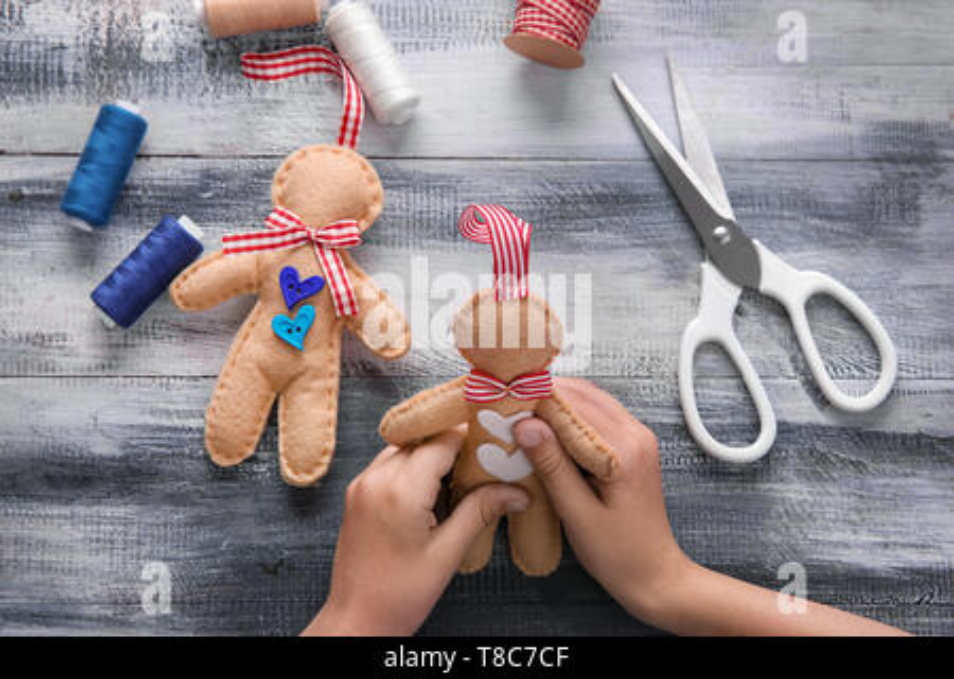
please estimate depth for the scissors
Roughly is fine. Its depth is about 611 mm.
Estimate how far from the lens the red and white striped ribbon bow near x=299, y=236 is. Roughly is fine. Close to 588 mm.
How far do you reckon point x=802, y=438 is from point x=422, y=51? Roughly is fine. They're about 258 mm apart.
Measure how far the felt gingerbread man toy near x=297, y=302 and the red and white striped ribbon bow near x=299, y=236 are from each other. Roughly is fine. About 29 mm.
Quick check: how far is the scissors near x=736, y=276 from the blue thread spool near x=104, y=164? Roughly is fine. It's about 297 mm.
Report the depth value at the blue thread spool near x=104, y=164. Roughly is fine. It's roughly 604 mm from the lens.
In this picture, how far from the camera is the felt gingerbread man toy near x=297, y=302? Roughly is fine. Somewhere near 590 mm.
